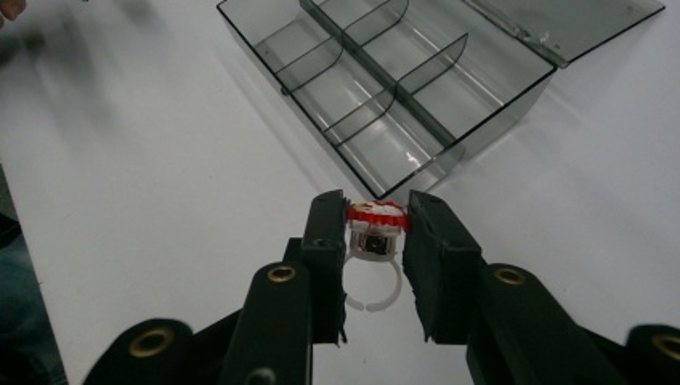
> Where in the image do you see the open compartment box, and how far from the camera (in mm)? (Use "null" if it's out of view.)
column 385, row 97, 234 mm
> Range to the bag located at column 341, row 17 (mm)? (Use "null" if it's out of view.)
null
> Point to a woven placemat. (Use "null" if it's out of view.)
null
